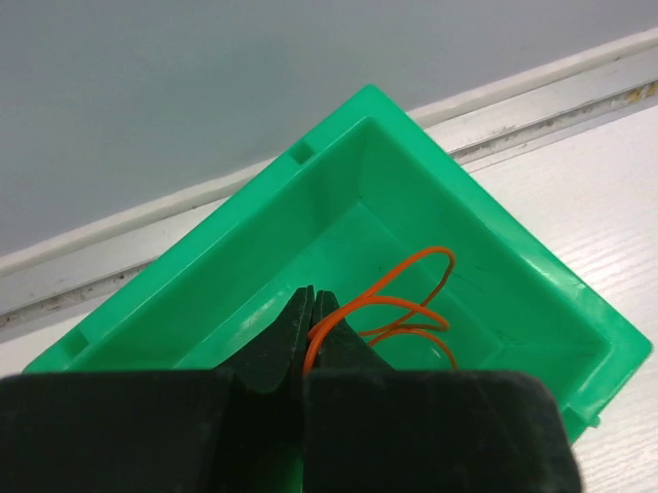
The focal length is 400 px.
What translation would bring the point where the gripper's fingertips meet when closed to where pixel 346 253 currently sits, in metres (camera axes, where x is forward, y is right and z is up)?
(0.043, 0.013, 0.016)

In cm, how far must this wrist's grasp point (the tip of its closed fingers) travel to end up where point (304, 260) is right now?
4.6

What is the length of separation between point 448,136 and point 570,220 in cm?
7.7

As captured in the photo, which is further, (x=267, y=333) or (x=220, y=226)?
(x=220, y=226)

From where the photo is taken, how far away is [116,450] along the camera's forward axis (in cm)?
3.0

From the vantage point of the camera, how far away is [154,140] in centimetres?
17.1

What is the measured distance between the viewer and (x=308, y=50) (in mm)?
155

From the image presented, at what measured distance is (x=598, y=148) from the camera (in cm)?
21.4

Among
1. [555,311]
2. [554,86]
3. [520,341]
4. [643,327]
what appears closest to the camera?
[555,311]

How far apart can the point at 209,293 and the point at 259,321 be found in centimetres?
4.7

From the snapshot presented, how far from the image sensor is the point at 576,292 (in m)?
0.118

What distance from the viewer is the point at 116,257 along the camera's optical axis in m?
0.214

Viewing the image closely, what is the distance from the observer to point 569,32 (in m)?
0.209

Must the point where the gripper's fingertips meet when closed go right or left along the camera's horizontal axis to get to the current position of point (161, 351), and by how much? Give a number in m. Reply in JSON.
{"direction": "left", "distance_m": 0.062}

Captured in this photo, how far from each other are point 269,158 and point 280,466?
17.7 centimetres

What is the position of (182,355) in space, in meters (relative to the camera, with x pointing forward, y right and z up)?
(0.182, -0.068, -0.047)

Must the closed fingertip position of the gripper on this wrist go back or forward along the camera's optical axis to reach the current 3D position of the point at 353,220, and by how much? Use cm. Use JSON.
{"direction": "forward", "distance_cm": 4.5}

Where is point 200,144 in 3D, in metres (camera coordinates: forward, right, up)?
(0.186, -0.061, 0.050)

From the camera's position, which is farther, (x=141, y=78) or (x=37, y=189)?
(x=37, y=189)

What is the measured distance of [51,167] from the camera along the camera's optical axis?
0.163 m

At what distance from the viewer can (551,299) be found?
12.0 centimetres

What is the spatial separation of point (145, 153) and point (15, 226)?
0.078 metres

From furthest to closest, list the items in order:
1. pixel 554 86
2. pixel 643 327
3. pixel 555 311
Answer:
pixel 554 86
pixel 643 327
pixel 555 311

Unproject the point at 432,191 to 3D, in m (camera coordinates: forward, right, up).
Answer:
(0.131, 0.033, 0.020)

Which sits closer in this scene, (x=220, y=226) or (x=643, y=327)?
(x=220, y=226)
